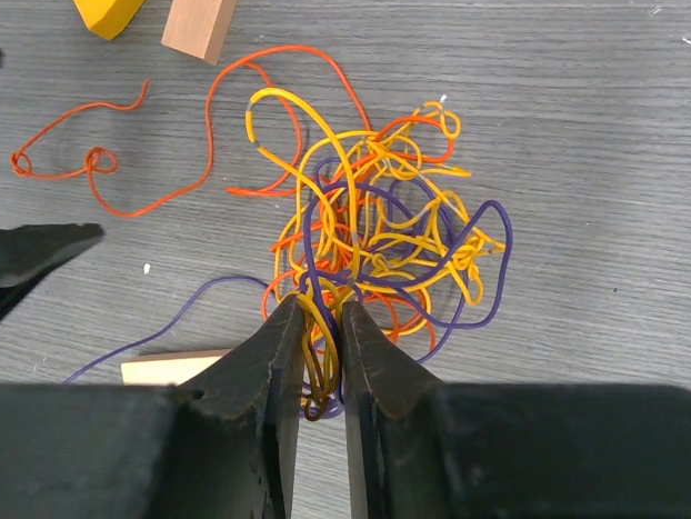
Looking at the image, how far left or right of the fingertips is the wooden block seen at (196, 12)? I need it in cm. left by 6.2cm
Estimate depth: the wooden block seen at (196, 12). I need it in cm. 22.6cm
